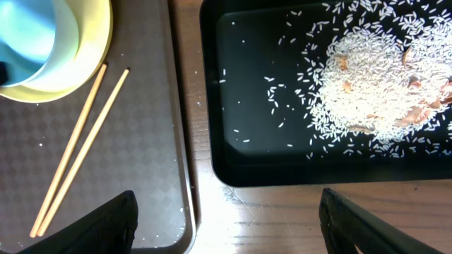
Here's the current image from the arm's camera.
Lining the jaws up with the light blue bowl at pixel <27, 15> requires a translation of 22 cm left and 8 cm up.
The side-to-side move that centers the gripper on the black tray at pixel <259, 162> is 4 cm right.
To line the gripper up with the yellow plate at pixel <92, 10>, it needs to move 14 cm left.
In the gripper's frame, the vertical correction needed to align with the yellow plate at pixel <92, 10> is 8 cm up.
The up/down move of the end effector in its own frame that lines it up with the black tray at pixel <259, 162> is 7 cm down.
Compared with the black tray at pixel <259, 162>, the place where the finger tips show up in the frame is lower.
